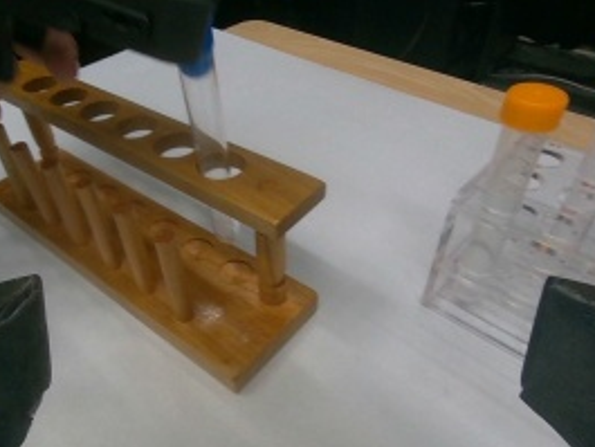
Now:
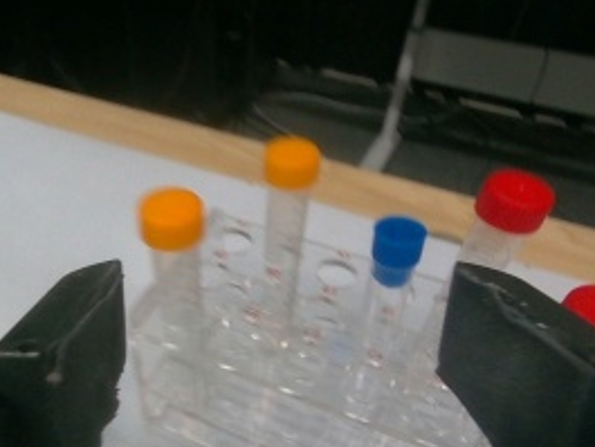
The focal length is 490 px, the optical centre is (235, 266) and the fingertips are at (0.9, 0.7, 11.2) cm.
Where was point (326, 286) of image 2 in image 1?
out of view
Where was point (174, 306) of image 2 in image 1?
[498, 189]
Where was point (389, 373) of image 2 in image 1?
out of view
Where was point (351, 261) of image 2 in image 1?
out of view
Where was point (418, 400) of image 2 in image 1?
out of view
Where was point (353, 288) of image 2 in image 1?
out of view
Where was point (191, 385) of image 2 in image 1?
[483, 271]
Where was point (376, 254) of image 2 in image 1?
out of view
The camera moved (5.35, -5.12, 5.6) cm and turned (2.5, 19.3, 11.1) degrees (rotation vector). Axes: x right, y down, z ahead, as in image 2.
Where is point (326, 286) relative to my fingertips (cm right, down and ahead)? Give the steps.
Match in image 1: out of view, so can't triangulate
Estimated depth ≈ 20.3 cm
Right of the camera = (x − centre x) × depth / focal length = (326 − 235) × 20.3 / 490 = 3.8 cm
Down from the camera = (y − centre y) × depth / focal length = (286 − 266) × 20.3 / 490 = 0.8 cm
From the fingertips = (right, down, depth) − fingertips = (3.8, 0.8, 20.3) − (0.9, 0.7, 11.2) = (2.9, 0.1, 9.1) cm
Between the fingers? no
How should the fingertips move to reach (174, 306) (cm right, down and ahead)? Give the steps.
Match in image 1: (498, 189)
Lens distortion: small
With the camera's turn undone = (498, 189) rotated by (-2.5, -19.3, -11.1) degrees = (297, 189)
Shift in x = 297 − 174 = 123 px
Pixels from centre = 297 − 235 = 62 px
Depth = (focal length × move right − pixels from centre × move ahead) / shift = (490 × 5.35 − 62 × 5.6) / 123 = (2621.5 − 347.2) / 123 = 2274.3 / 123 = 18.5 cm
Right of the camera = (x − centre x) × depth / focal length = (174 − 235) × 18.5 / 490 = -2.3 cm
Down from the camera = (y − centre y) × depth / focal length = (306 − 266) × 18.5 / 490 = 1.5 cm
From the fingertips = (right, down, depth) − fingertips = (-2.3, 1.5, 18.5) − (0.9, 0.7, 11.2) = (-3.2, 0.8, 7.3) cm
Between the fingers? no
